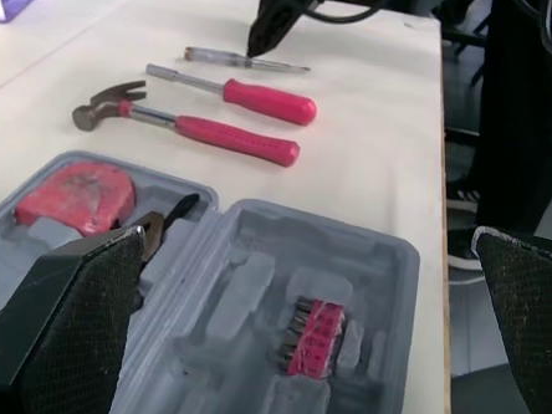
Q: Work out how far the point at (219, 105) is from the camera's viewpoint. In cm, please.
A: It's 43.8 centimeters away.
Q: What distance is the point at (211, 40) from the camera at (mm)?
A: 538 millimeters or so.
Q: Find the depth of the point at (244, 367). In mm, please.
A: The camera is 237 millimeters from the point at (244, 367).
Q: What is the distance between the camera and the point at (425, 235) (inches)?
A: Approximately 13.1 inches.
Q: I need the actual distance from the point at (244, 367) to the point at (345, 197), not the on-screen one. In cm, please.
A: Roughly 15.9 centimeters.
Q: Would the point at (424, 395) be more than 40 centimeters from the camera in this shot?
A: nope
